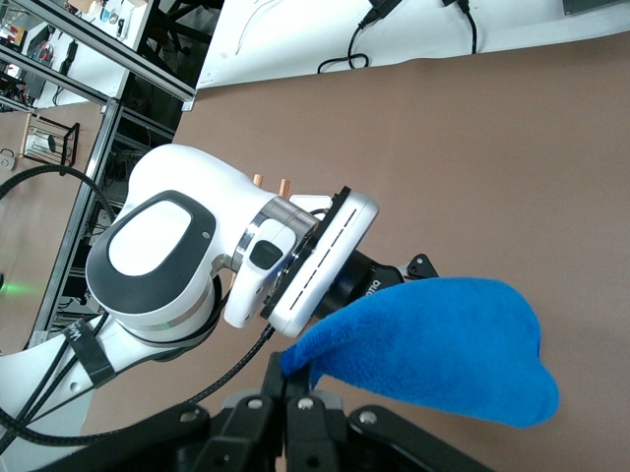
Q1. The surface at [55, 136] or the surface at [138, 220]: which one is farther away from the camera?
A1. When the surface at [55, 136] and the surface at [138, 220] are compared by camera distance, the farther is the surface at [55, 136].

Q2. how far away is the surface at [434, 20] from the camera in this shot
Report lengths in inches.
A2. The depth of the surface at [434, 20] is 27.1 inches.

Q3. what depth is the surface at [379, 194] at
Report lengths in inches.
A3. The surface at [379, 194] is at a depth of 26.6 inches.

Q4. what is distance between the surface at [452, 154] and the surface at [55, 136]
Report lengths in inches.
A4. The actual distance between the surface at [452, 154] and the surface at [55, 136] is close to 79.9 inches.

